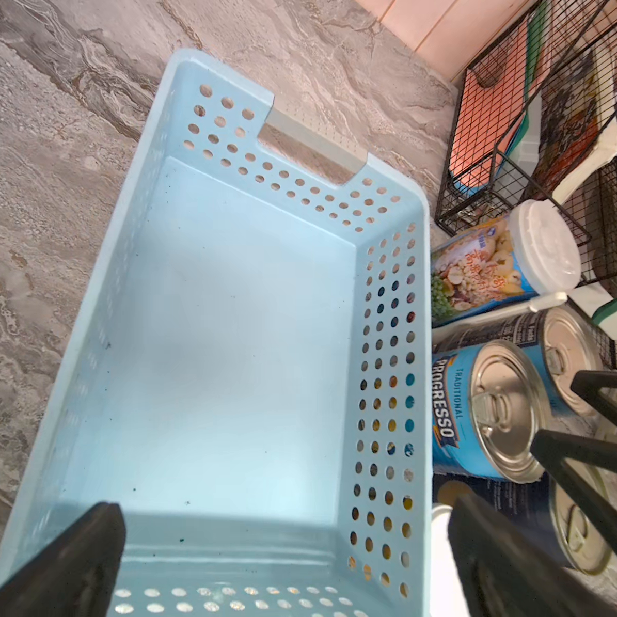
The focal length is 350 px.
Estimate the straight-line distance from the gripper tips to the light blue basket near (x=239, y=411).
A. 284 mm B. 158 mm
B.
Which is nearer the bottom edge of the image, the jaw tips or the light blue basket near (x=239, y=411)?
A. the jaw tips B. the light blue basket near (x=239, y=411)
A.
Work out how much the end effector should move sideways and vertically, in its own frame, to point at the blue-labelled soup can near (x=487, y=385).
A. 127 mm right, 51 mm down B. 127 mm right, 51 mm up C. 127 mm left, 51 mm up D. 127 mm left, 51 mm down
A.
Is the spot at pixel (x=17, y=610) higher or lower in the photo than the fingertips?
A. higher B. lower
B.
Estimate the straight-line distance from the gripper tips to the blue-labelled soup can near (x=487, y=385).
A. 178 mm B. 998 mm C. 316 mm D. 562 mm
A.
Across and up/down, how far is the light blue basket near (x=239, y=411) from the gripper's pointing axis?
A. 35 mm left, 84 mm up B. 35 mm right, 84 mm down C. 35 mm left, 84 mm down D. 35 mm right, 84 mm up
C.
